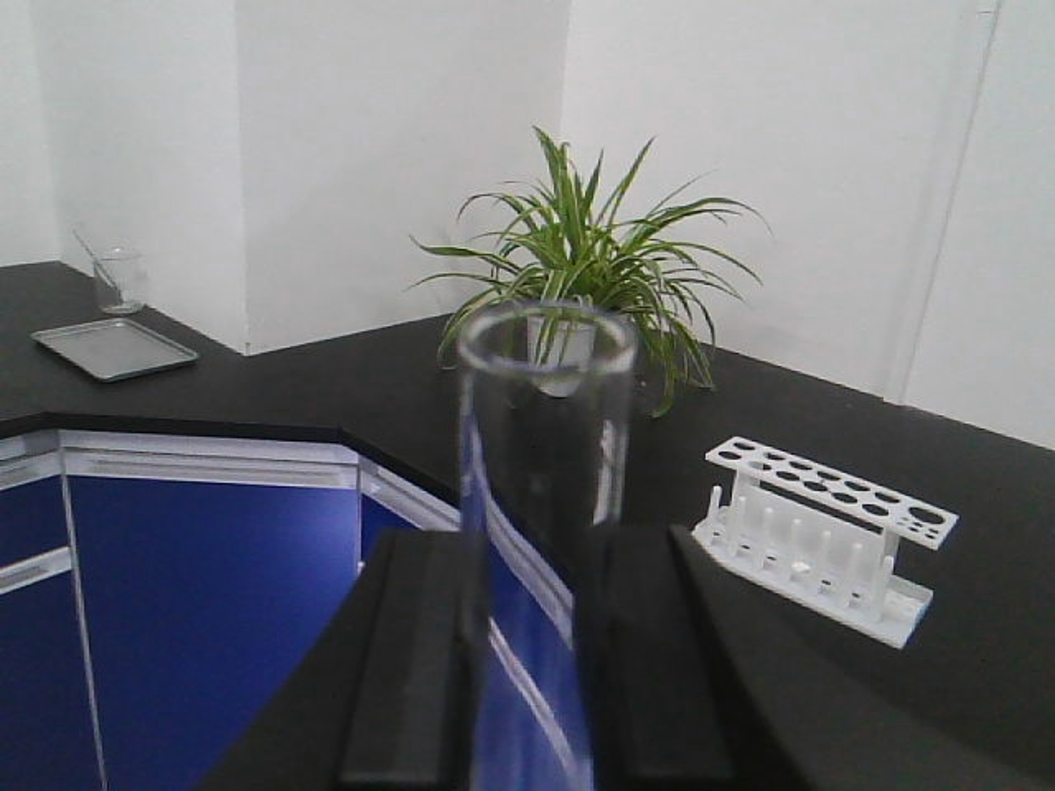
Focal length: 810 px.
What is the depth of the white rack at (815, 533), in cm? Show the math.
Real size ≈ 13.2 cm
Opposite edges: (791, 597), (840, 472)
Size in pixels = sqrt((840 - 791)^2 + (597 - 472)^2) = 134 px
Distance from the camera = focal length * real size / size in pixels = 810 * 13.2 / 134 = 79.8 cm
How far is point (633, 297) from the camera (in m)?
1.145
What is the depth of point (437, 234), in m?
1.457
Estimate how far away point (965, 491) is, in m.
1.015
